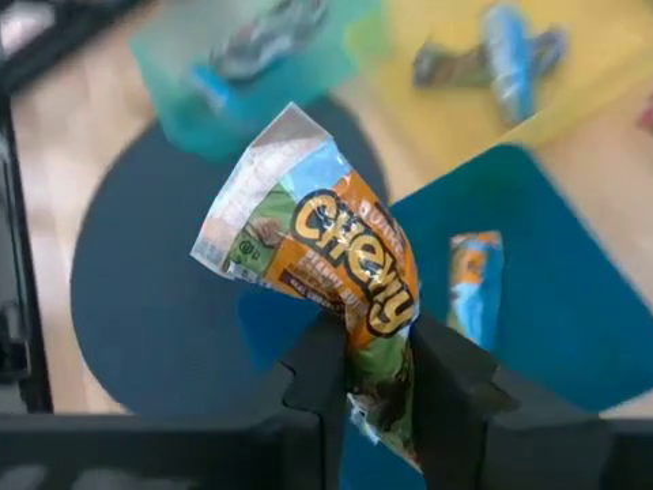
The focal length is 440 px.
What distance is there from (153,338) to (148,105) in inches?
12.67

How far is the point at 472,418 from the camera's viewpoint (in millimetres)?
65

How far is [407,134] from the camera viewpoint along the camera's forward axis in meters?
0.436

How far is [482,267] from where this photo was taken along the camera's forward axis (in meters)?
0.343

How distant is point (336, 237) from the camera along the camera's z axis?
9.0 centimetres

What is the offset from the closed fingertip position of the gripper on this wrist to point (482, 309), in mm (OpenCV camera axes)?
(107, 32, 224)

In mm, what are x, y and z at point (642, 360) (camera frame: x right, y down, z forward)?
(209, 76, 282)

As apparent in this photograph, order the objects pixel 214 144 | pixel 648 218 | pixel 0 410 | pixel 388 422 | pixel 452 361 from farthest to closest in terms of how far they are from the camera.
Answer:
pixel 0 410 > pixel 214 144 > pixel 648 218 > pixel 388 422 > pixel 452 361

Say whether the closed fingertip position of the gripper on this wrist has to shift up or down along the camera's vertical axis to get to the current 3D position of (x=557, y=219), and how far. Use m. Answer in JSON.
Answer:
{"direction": "up", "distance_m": 0.036}

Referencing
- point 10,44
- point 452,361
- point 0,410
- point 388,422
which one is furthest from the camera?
point 10,44

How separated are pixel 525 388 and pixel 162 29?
0.724 meters

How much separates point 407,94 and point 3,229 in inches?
22.83

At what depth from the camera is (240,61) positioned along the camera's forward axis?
507 millimetres

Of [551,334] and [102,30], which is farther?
[102,30]

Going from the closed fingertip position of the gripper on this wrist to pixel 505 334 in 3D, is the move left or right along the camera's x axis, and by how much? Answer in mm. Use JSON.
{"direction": "right", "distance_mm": 129}

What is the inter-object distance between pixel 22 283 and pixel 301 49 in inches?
18.25

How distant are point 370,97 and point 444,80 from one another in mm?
81

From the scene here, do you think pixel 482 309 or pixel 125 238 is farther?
pixel 125 238

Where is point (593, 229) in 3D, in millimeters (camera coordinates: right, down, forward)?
(215, -13, 344)

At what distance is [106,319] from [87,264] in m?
0.084

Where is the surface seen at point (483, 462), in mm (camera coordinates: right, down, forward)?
(23, 32, 64)

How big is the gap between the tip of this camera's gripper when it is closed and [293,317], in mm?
306

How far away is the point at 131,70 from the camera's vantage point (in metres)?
0.640

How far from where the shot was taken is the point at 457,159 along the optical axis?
1.335 ft

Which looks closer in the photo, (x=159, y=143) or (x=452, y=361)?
(x=452, y=361)

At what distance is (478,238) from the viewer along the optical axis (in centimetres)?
35.4

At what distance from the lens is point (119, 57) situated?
0.662 meters
